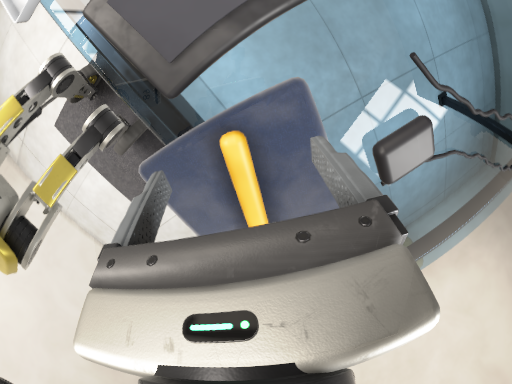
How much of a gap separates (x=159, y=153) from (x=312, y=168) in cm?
17.6

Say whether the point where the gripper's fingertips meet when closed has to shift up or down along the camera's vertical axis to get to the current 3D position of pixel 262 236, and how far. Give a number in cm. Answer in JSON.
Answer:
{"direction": "down", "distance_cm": 3.4}

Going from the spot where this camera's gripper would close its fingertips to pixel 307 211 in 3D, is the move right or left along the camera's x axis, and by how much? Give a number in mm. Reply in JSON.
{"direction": "right", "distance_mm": 84}

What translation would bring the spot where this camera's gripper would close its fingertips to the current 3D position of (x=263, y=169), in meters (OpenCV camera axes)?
(0.023, -0.005, 0.082)

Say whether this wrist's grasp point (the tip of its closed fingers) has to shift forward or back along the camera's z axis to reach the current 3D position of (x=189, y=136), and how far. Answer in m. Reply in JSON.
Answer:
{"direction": "forward", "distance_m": 0.055}

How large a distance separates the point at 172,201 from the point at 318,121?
0.643ft

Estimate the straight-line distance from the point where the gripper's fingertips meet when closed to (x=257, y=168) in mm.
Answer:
82

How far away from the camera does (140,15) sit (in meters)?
0.12

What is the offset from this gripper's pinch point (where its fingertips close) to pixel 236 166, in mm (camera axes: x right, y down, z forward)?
(-5, -5, 52)

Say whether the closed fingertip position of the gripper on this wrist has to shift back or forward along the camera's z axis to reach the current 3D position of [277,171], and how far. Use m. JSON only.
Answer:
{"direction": "forward", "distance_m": 0.085}

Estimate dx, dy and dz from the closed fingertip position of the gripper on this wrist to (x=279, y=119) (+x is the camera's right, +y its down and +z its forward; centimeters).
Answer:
(3.8, -5.2, 4.8)

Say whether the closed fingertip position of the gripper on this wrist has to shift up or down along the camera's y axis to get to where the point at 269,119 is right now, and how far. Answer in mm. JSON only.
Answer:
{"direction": "up", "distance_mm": 51}

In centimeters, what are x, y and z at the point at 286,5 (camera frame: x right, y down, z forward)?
(2.7, -16.6, 13.3)

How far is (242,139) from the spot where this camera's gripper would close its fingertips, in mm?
49

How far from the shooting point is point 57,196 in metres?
0.33

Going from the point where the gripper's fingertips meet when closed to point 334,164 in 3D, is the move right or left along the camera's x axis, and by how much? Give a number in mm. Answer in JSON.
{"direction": "right", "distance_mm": 58}

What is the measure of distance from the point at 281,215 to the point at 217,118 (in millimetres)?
150

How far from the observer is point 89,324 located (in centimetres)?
4.2

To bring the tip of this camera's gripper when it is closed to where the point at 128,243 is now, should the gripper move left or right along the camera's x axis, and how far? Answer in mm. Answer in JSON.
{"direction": "left", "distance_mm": 50}

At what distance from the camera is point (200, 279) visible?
0.179ft
